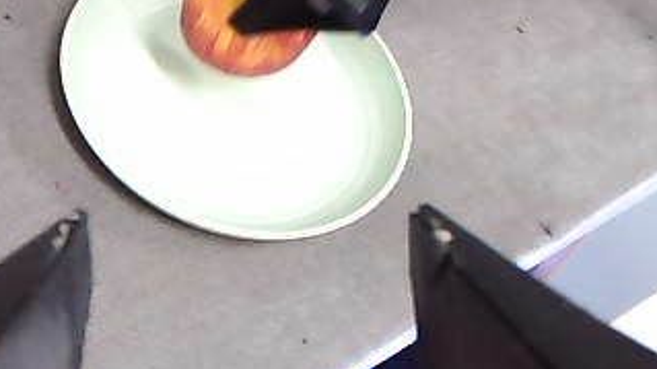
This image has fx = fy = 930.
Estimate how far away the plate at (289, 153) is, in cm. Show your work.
Actual span ≈ 19.6 cm
Opposite edges: (68, 22), (392, 185)
Span in pixels = √((392 − 68)² + (185 − 22)²) = 363 px
Depth = focal length × actual span ÷ span in pixels = 930 × 19.6 ÷ 363 = 50.2 cm
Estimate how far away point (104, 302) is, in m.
0.434
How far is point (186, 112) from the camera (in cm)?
51.2
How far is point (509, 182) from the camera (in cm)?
56.0
